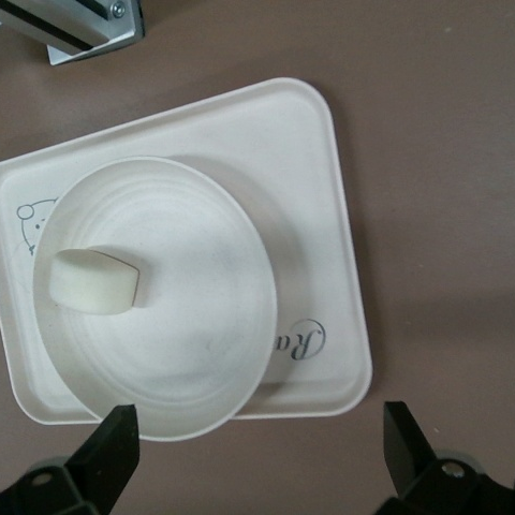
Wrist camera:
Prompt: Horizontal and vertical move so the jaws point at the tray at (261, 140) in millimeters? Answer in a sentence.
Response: Move the gripper 7mm to the left and 125mm up.

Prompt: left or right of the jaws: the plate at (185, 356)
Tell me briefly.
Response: The plate at (185, 356)? left.

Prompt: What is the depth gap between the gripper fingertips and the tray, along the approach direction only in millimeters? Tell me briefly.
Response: Approx. 129mm.

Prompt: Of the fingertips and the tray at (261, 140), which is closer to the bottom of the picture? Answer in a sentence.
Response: The fingertips are closer to the bottom edge than the tray at (261, 140).

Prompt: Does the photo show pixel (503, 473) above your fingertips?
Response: No.

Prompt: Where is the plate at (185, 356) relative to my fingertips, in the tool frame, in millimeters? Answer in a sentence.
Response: The TCP reaches the plate at (185, 356) after a tool-frame translation of 66mm to the left, 30mm down and 145mm forward.

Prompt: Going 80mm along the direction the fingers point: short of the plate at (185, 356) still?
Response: Yes

